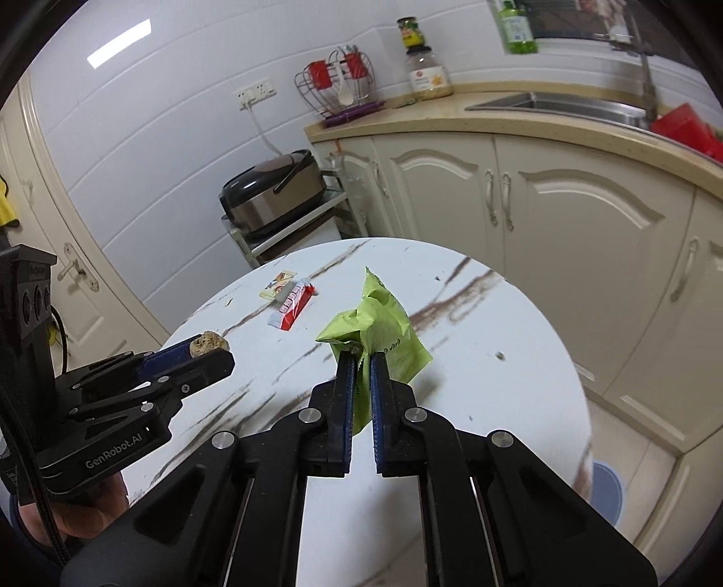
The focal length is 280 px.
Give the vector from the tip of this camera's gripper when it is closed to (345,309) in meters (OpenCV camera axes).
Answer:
(-0.016, -0.016, 0.180)

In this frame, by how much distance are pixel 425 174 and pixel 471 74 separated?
2.130 feet

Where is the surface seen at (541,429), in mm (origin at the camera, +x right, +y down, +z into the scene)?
(125, 95, 145)

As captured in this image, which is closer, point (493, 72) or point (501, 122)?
point (501, 122)

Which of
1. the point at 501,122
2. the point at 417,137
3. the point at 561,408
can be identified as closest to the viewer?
the point at 561,408

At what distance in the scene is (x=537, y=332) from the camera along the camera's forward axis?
201 mm

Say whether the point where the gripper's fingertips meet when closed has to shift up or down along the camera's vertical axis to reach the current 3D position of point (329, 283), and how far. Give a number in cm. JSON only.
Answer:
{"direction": "up", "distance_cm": 4.7}

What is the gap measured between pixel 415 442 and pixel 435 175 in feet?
2.46

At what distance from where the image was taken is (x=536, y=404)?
0.523 feet

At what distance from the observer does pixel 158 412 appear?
10.8cm

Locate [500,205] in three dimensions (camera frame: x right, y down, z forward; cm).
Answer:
(33.7, -20.5, 58.3)

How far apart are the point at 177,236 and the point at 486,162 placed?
3.706 ft

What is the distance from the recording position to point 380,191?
971 millimetres

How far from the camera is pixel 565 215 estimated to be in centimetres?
44.7

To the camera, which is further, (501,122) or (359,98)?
(359,98)

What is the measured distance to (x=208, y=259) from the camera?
1.08 metres

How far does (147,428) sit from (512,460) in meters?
0.16

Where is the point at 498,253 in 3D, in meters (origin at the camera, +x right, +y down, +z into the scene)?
(0.382, -0.102, 0.694)

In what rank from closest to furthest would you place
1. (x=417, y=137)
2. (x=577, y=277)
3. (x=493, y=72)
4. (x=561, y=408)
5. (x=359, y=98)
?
1. (x=561, y=408)
2. (x=577, y=277)
3. (x=417, y=137)
4. (x=493, y=72)
5. (x=359, y=98)

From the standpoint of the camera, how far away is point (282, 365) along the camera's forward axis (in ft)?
0.91

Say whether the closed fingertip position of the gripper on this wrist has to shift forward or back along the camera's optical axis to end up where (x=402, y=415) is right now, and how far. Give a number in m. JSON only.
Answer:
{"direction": "back", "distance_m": 0.048}

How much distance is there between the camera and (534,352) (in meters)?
0.19

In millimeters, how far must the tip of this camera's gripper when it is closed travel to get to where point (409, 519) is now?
116

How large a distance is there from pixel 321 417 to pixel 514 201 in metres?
0.64

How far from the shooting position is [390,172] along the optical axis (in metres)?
0.85

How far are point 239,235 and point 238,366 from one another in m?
0.66
